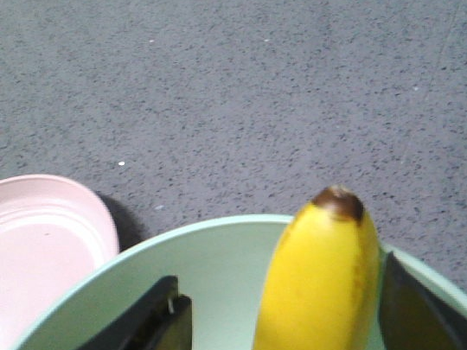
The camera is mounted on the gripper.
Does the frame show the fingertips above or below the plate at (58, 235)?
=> below
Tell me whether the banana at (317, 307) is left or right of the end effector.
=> right
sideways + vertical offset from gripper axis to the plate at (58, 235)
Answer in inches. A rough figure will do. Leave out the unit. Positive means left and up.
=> (6, -3)
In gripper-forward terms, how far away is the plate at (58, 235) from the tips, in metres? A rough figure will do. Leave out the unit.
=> 0.18
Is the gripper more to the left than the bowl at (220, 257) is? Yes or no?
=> no
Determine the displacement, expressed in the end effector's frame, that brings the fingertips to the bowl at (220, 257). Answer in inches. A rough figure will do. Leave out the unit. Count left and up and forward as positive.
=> (1, -1, 3)
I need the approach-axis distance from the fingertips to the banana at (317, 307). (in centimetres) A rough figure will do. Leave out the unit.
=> 1
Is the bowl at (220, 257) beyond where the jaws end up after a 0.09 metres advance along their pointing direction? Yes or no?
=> no
